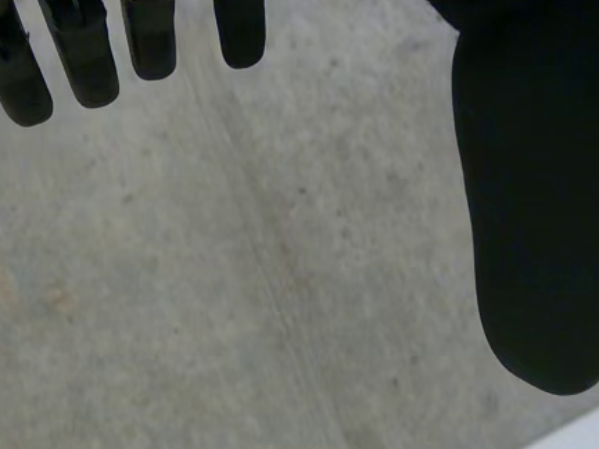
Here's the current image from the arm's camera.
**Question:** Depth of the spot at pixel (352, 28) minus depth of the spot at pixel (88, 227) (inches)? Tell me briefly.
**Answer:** 5.6 inches more distance.

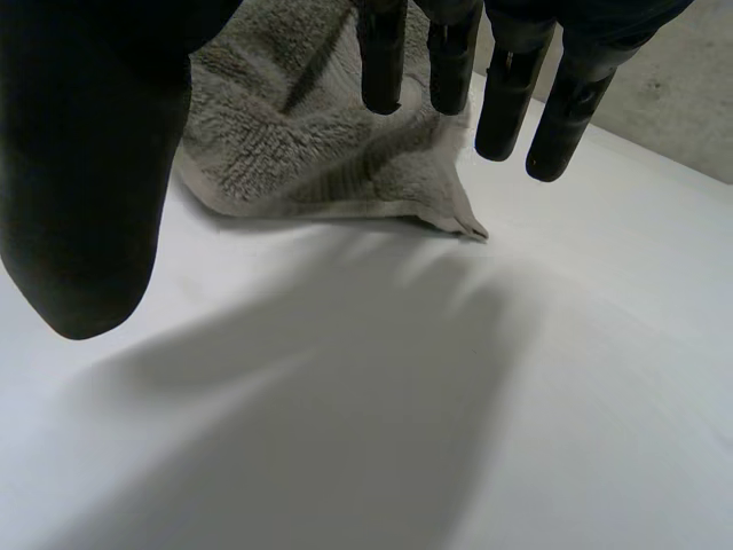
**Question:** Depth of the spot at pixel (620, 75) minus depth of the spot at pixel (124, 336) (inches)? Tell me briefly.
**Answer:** 13.3 inches more distance.

